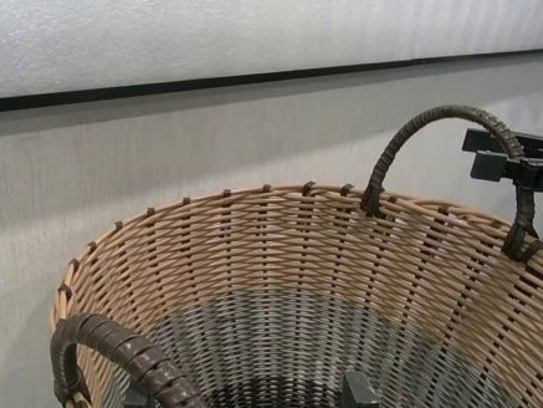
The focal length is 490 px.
The z-distance from the camera to the surface at 231,255 is 50 centimetres.
The z-distance from the camera to the surface at 385,330 is 49 centimetres.
The z-distance from the camera to the surface at 144,36 is 48 centimetres.
The z-distance from the camera to the surface at 231,31 is 56 centimetres.
The z-distance from the camera to the surface at 77,372 is 23 centimetres.
The z-distance from the camera to the surface at 215,362 is 53 centimetres.
